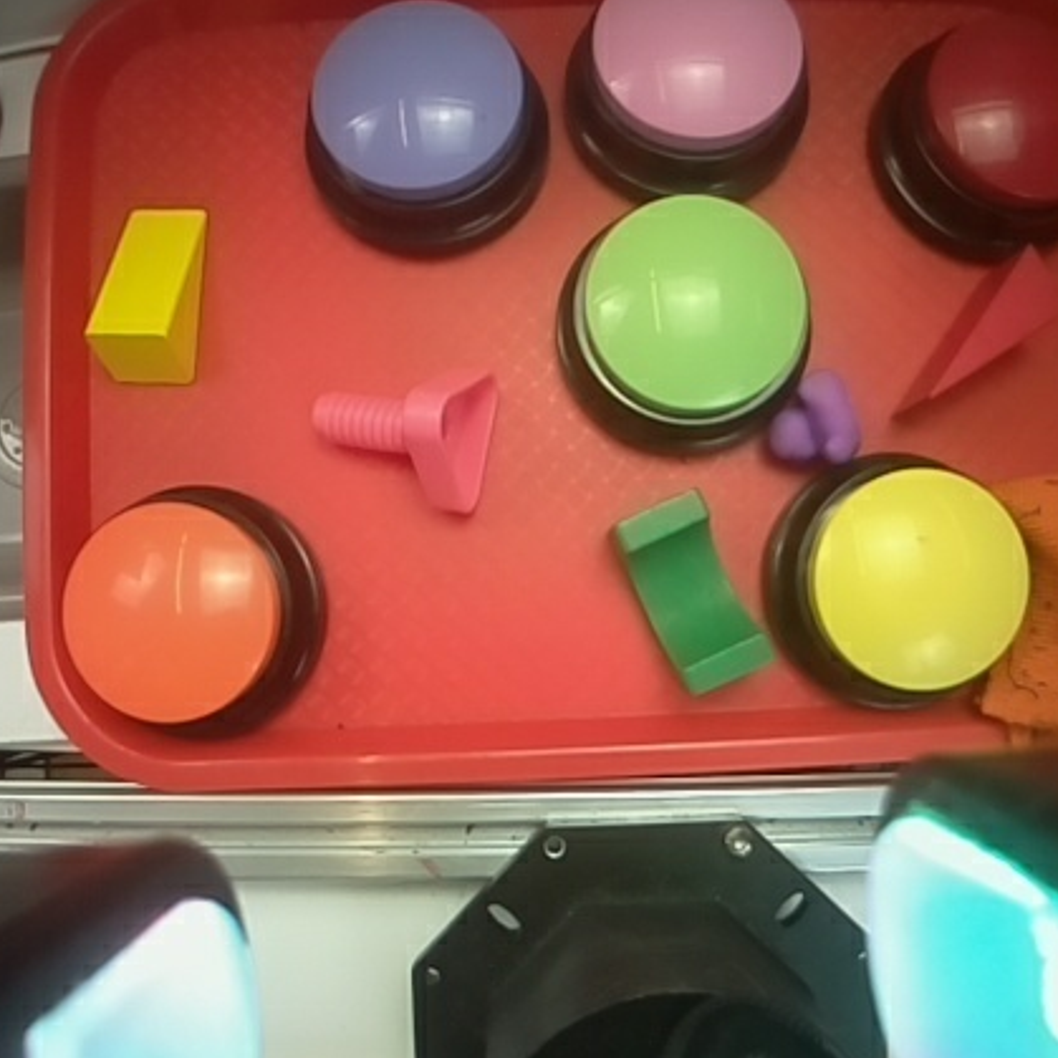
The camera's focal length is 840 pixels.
Input: How far back from the lens is the red tray?
Output: 11.9 inches
Input: How far back from the lens is the yellow button at 920,566?
Output: 10.4 inches
Input: What would you say the width of the yellow button at 920,566 is?
Output: 2.8 inches
